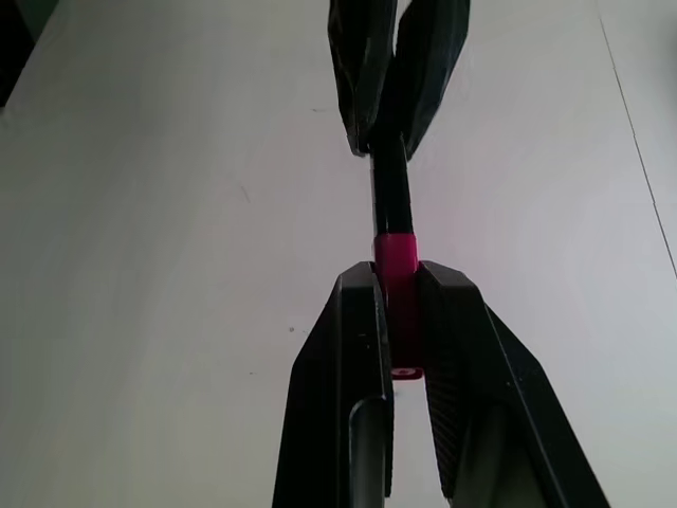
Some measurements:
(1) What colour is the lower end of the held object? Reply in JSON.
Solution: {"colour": "pinkish red"}
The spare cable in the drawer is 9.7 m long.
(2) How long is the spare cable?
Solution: The spare cable is 9.7 m long.
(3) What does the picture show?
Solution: Two black grippers hold opposite ends of a thin black, pen-like object with a pinkish-red end, above a pale surface.
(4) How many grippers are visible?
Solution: Two grippers
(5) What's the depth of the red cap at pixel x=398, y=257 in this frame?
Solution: 9.4 cm
